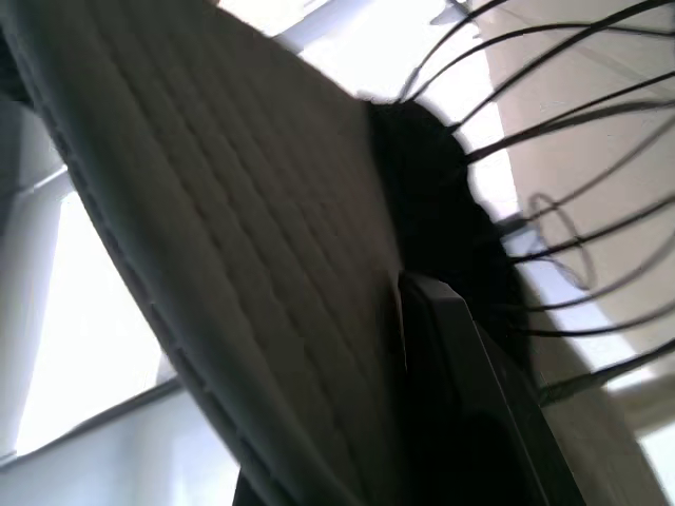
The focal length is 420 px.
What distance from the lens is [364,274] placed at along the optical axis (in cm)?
8.4

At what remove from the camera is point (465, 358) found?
0.209 feet

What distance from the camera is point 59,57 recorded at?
0.057 meters

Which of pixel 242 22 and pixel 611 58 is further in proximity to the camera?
pixel 611 58

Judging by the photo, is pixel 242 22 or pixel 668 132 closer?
pixel 242 22

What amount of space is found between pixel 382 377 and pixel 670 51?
12.37 inches

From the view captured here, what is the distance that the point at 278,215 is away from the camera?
0.069m

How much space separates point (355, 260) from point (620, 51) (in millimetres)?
334

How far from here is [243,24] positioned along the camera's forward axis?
0.101 m

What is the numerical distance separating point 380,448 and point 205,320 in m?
0.033

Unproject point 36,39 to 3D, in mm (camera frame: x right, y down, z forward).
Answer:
(-41, -29, 56)

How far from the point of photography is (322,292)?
0.068 metres

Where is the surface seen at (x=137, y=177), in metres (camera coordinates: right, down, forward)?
(-0.028, -0.011, 0.057)

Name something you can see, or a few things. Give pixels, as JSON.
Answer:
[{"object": "brim", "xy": [243, 274]}]

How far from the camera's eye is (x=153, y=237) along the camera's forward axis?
0.181 ft

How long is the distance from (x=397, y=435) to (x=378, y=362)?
1.2 cm

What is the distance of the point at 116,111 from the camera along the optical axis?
2.34 inches

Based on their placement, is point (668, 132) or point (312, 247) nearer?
point (312, 247)
